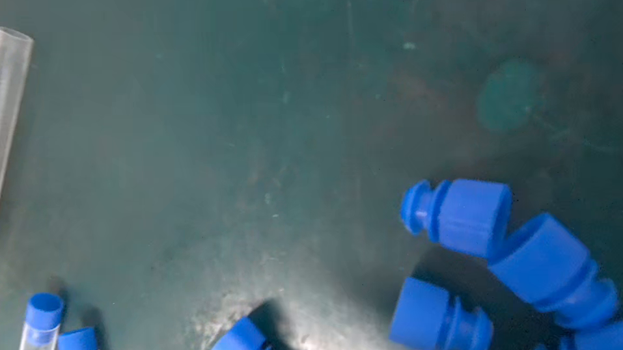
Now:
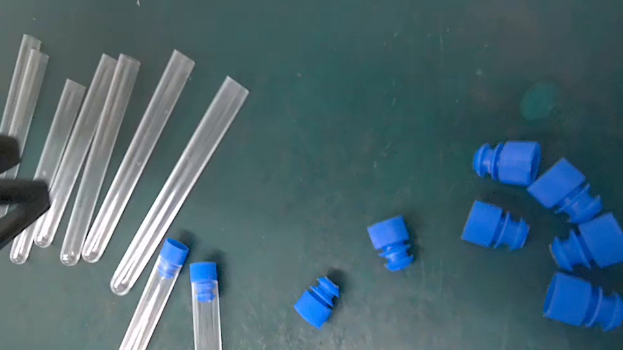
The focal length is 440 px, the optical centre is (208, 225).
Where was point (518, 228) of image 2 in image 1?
[476, 329]
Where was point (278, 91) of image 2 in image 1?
[136, 82]
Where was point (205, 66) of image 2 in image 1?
[48, 46]
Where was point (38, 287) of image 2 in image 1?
out of view
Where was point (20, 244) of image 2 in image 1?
out of view
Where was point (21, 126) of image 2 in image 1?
out of view
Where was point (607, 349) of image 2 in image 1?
out of view
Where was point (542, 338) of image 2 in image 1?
out of view
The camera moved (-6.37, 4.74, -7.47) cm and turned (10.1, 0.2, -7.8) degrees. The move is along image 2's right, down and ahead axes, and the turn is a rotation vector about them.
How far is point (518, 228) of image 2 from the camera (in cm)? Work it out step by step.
Match in image 1: (476, 329)
Lens distortion: small
Corrected for the turn = (476, 329) rotated by (-10.1, -0.2, 7.8) degrees = (469, 454)
Disparity in y = 454 − 228 = 226 px
Pixels from centre = 454 − 225 = 229 px
Depth = (focal length × move down − pixels from centre × move ahead) ÷ disparity = (440 × 4.74 − 229 × (-7.47)) ÷ 226 = (2085.6 − (-1710.63)) ÷ 226 = 3796.23 ÷ 226 = 16.8 cm
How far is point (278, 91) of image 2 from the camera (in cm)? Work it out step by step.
Match in image 1: (136, 82)
Lens distortion: small, but non-square pixels can throw off triangulation
Depth ≈ 25.4 cm
